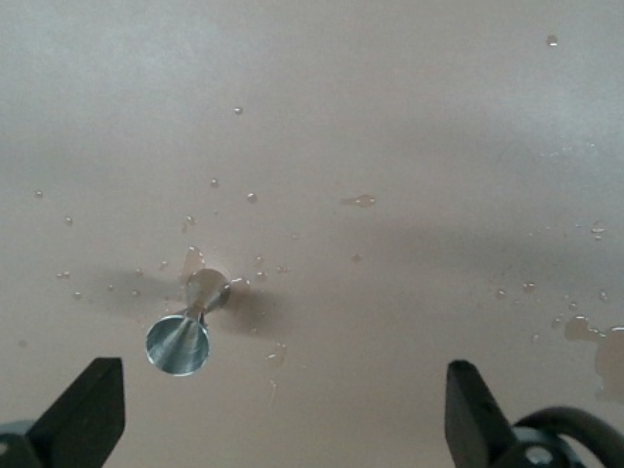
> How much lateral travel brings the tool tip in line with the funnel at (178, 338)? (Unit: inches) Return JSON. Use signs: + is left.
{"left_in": 3.8}
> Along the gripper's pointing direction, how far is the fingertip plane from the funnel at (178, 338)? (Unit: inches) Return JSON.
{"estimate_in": 9.5}
